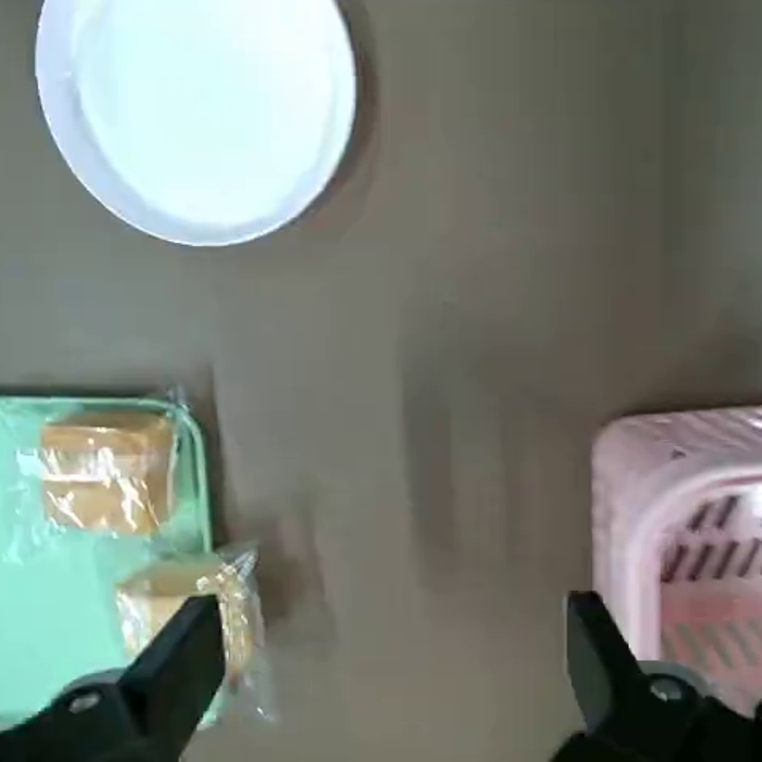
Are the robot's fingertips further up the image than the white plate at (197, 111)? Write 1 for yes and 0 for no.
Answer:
0.
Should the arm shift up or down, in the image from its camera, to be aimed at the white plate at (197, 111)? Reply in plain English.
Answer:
Nudge it up.
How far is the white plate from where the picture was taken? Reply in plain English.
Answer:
That's 0.376 metres.
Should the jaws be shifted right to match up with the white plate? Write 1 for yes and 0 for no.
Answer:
0
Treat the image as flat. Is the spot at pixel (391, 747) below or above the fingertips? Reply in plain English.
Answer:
The spot at pixel (391, 747) appears below the fingertips in the image.
